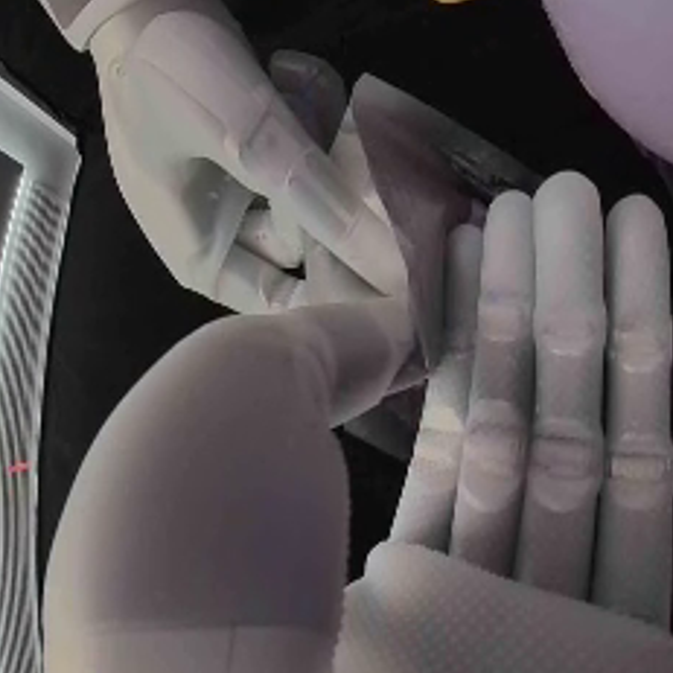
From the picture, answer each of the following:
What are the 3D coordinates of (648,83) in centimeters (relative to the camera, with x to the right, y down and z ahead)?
(9.0, -6.2, 8.4)

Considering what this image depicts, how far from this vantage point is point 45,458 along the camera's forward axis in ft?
3.519

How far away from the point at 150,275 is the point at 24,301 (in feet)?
2.001

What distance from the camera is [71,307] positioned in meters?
1.134

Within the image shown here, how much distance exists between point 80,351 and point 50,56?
773 mm

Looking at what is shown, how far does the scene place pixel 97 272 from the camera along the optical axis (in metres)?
1.080

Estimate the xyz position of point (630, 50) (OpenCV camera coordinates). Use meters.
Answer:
(0.082, -0.067, 0.082)

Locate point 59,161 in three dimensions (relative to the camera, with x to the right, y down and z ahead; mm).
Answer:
(-1018, -519, 1206)

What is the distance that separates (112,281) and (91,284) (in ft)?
0.413

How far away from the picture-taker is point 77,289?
113.1 centimetres

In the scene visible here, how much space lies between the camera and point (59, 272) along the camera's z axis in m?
1.216

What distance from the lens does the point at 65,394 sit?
42.22 inches

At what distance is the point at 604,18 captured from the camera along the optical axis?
83 mm

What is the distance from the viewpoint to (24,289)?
43.97 inches

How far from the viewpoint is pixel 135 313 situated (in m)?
0.953
